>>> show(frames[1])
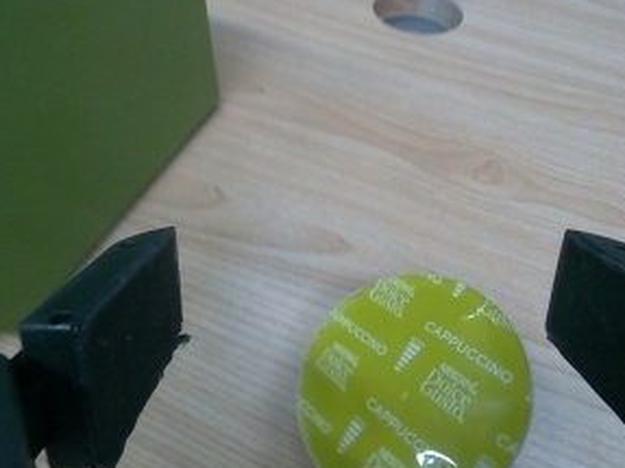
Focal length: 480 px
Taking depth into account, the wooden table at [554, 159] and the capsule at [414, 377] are 0.133 meters apart.
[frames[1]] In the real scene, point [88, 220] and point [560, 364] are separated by 0.155 meters, point to point.
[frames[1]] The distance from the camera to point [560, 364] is 0.143 meters.
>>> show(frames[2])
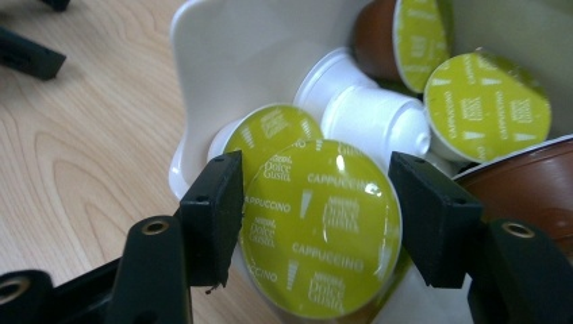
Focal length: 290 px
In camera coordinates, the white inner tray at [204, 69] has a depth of 0.101 meters.
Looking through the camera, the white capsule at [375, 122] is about 0.119 meters away.
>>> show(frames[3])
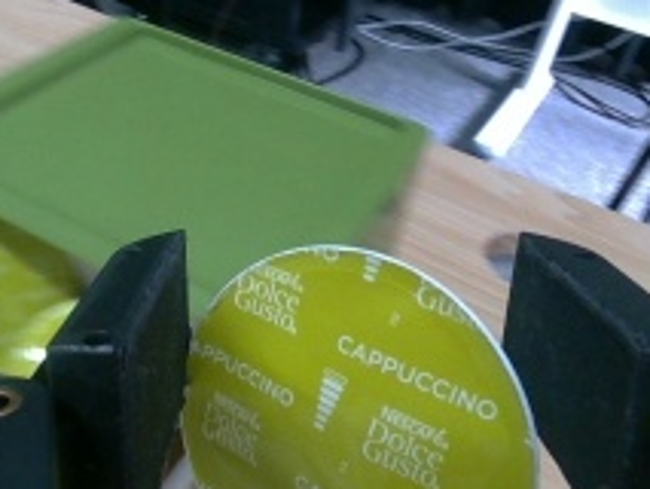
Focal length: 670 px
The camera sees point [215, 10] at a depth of 1.661 meters.
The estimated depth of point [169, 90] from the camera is 0.239 meters.
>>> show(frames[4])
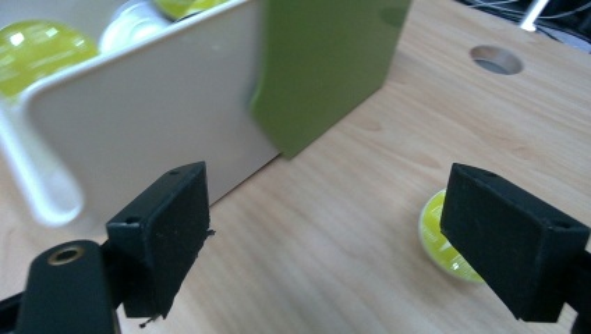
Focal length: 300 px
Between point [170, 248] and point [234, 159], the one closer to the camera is point [170, 248].
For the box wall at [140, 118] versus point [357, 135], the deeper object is point [357, 135].
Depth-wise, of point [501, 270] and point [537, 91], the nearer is point [501, 270].
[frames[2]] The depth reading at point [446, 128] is 0.126 meters.
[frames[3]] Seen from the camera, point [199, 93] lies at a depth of 0.239 meters.
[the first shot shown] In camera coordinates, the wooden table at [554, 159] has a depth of 0.197 meters.
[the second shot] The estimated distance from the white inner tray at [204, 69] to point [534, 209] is 0.115 meters.
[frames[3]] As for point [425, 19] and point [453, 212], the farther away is point [425, 19].
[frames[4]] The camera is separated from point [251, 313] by 0.151 meters.
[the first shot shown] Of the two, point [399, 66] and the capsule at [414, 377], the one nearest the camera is the capsule at [414, 377].
